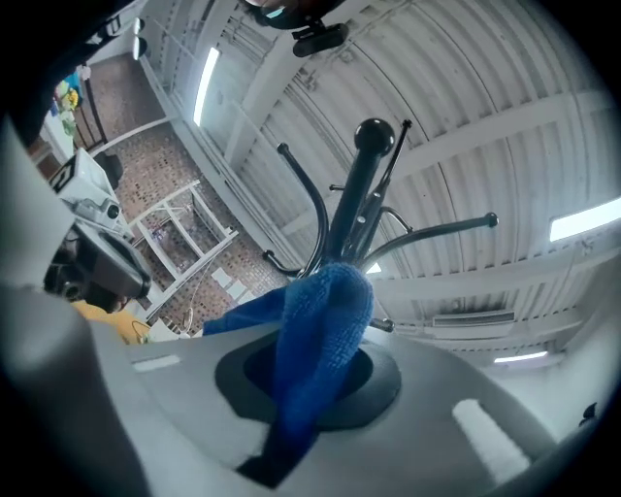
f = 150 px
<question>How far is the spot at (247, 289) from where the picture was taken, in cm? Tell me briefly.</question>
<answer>I'd say 247 centimeters.</answer>
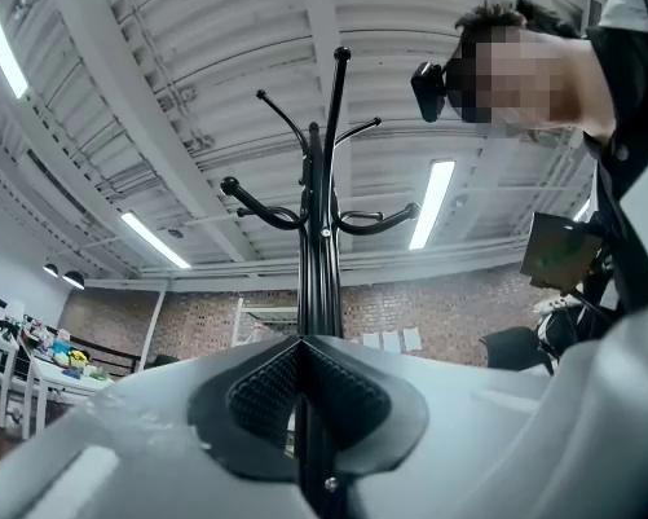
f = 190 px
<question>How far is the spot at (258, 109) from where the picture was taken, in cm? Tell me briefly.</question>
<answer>I'd say 135 centimeters.</answer>
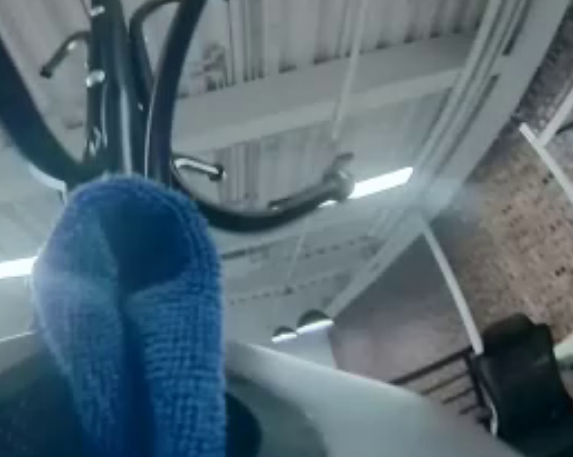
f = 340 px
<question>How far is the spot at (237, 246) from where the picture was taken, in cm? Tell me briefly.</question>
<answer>I'd say 399 centimeters.</answer>
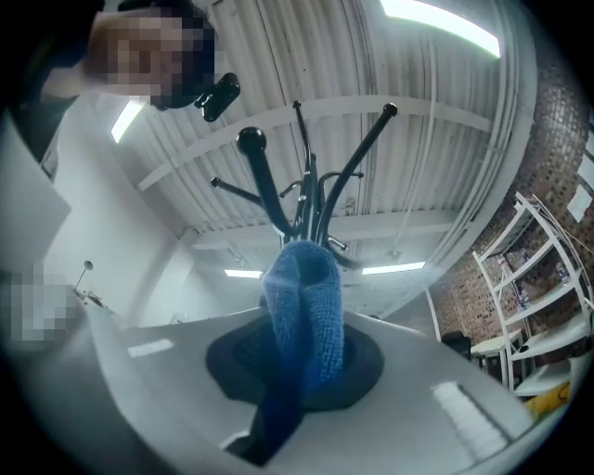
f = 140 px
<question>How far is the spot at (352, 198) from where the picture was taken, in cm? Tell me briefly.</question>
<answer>I'd say 196 centimeters.</answer>
